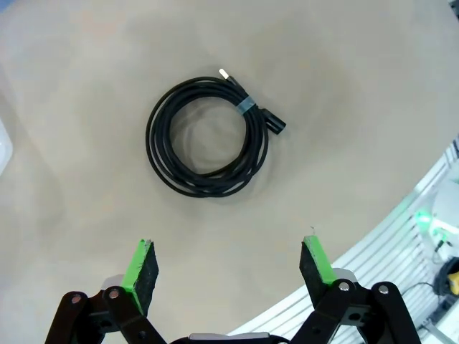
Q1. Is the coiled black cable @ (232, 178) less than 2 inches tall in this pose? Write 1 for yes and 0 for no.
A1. 1

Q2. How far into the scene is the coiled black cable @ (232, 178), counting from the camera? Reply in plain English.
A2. Measured from the camera, the coiled black cable @ (232, 178) is 10.8 inches away.

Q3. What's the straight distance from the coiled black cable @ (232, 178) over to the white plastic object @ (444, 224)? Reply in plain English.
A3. The coiled black cable @ (232, 178) and the white plastic object @ (444, 224) sit about 21.6 inches from each other.

